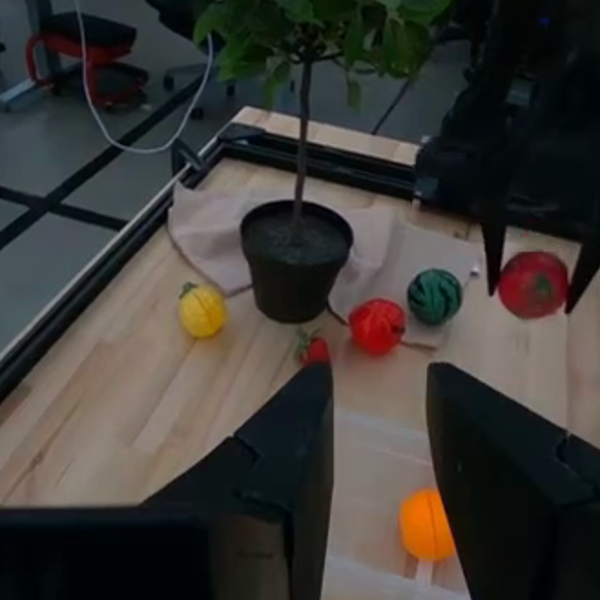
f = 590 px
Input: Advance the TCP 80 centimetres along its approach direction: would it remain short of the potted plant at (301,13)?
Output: no
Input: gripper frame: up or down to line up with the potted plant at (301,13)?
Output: up
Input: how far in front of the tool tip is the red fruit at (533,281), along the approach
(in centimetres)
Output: 27.3 centimetres
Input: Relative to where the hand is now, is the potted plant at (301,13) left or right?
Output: left
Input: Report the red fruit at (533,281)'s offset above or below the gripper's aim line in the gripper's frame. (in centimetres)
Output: 7.0 centimetres down
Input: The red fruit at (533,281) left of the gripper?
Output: no
